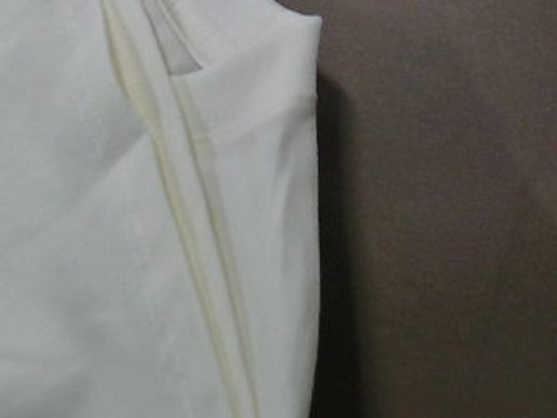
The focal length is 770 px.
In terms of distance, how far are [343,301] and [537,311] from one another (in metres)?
0.049

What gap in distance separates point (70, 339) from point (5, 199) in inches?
2.03

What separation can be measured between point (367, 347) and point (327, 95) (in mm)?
70

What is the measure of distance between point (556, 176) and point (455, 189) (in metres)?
0.025

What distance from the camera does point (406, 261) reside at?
0.209 metres

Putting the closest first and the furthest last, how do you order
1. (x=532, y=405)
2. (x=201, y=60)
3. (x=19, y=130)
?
1. (x=532, y=405)
2. (x=201, y=60)
3. (x=19, y=130)

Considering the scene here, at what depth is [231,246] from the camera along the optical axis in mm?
199

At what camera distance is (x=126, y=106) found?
0.767 feet

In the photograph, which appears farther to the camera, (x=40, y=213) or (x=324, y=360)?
(x=40, y=213)

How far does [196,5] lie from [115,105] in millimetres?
40

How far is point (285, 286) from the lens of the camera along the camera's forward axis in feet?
0.616

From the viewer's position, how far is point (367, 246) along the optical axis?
212mm

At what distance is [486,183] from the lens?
8.04 inches

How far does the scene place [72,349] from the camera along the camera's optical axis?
0.234 m

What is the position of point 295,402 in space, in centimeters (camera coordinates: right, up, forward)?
(0.4, -4.3, 17.7)

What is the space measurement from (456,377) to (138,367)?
8.9 centimetres

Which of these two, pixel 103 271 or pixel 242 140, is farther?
pixel 103 271

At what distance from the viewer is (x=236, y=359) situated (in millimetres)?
188

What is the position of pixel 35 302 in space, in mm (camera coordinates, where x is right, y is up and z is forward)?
(-77, -30, 240)

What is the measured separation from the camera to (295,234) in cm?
19.3

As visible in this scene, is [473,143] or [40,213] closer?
[473,143]

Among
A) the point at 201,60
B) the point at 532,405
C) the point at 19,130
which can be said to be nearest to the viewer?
the point at 532,405

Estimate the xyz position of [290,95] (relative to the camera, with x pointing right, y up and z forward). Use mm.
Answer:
(3, 30, 205)
